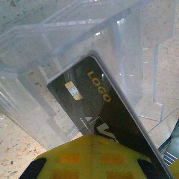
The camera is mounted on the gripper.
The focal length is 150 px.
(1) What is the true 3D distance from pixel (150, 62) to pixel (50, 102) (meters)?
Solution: My estimate is 0.142 meters.
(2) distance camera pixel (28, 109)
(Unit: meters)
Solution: It's roughly 0.098 meters from the lens.
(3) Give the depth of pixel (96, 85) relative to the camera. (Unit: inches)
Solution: Close to 2.4 inches.
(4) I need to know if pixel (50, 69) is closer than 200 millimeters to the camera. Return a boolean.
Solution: true
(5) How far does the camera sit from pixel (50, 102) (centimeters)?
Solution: Maybe 10.9 centimeters.
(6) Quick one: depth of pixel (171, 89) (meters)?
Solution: Roughly 0.303 meters from the viewpoint.
